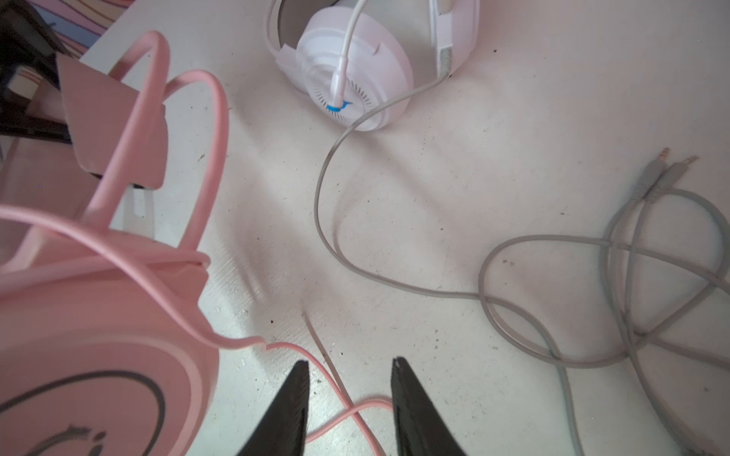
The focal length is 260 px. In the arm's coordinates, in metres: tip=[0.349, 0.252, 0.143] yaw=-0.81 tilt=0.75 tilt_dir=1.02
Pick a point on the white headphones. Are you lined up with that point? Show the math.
White headphones: at (346, 45)
Spot straight below the gripper: (384, 330)
Offset right in the image: about -0.005 m
Offset up in the image: about 0.164 m
Image right, in the arm's axes = (cos(yaw), sin(yaw)) = (cos(-0.81), sin(-0.81)) = (0.689, -0.724)
Image up, in the arm's axes = (-sin(yaw), cos(yaw)) = (0.724, 0.689)
Move = offset right * image right + offset up * image up = -0.005 * (0.689, -0.724) + 0.164 * (0.724, 0.689) = (0.115, 0.117) m
Target = tip + move = (0.349, 0.252) + (0.115, 0.117) = (0.464, 0.369) m
Distance to move = sqrt(0.115^2 + 0.117^2) = 0.164 m
Lined up (within 0.02 m)? 0.164 >= 0.02, so no
